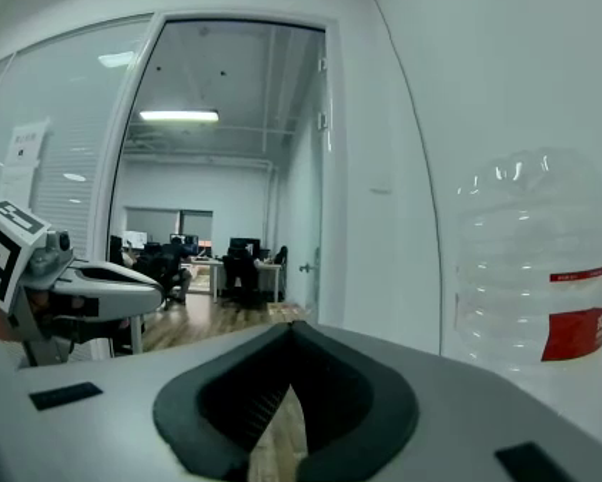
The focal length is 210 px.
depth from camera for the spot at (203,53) 2.08 m
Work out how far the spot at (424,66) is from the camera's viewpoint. 0.57 m
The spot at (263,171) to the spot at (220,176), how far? 0.92 m
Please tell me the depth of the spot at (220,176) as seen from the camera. 4.24 m
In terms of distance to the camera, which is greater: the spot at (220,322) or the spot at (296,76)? the spot at (220,322)
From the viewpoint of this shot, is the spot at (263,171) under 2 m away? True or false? false
